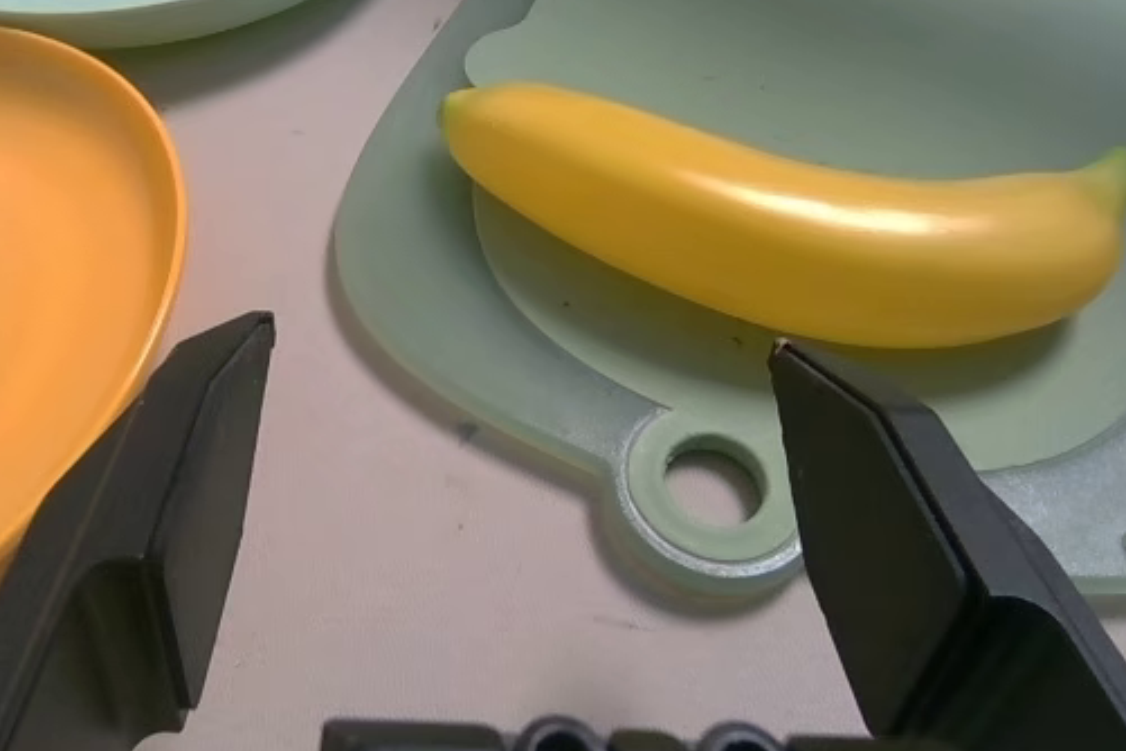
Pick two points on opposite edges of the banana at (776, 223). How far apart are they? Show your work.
Real span ~ 12.9 cm
Edge pixels: (486, 192), (1118, 261)
Span in the image = sqrt((1118 - 486)**2 + (261 - 192)**2) = 636 px
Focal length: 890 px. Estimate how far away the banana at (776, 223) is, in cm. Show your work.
Depth = focal length * real span / span in the image = 890 * 12.9 / 636 = 18.1 cm
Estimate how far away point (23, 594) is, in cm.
7.5
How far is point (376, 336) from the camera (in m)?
0.203
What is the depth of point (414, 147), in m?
0.237
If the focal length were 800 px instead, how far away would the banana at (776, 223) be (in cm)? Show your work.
Depth = focal length * real span / span in the image = 800 * 12.9 / 636 = 16.2 cm
